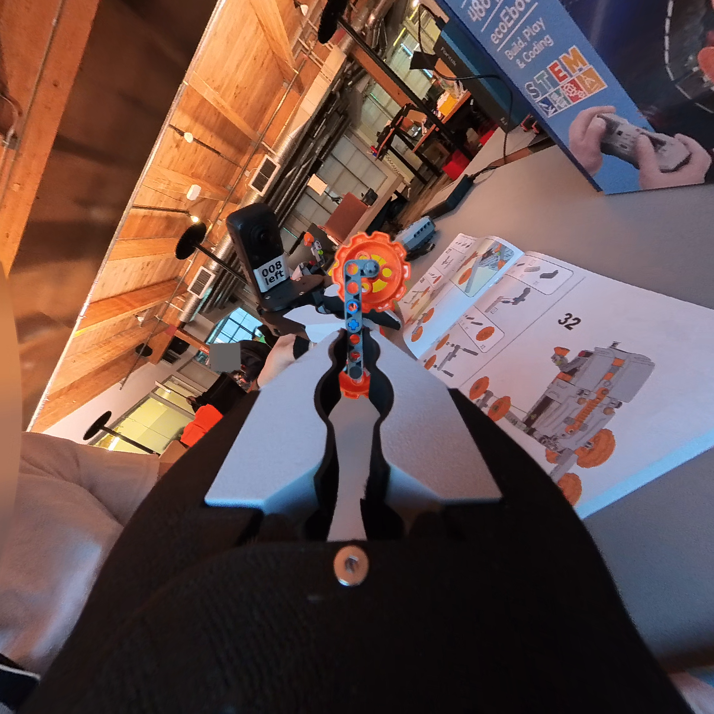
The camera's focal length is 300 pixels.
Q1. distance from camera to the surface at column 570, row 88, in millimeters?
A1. 149 mm

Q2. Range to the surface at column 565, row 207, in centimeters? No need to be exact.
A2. 23 cm

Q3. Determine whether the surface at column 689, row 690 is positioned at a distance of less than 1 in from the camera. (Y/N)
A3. N

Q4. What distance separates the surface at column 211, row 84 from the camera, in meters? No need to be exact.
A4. 4.16 m

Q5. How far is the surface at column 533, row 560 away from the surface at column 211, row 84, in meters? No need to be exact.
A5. 5.97 m

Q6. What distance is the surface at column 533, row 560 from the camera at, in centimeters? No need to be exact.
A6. 5 cm

